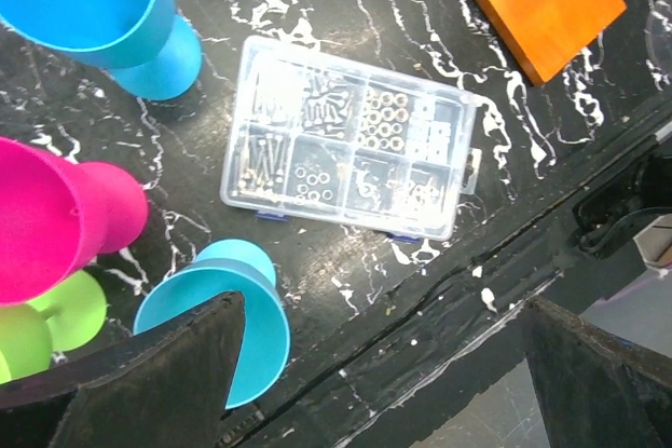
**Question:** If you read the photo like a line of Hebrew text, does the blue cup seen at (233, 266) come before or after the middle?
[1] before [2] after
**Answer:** [2] after

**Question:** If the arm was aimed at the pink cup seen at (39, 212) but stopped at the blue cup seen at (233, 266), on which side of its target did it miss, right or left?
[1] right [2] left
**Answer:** [1] right

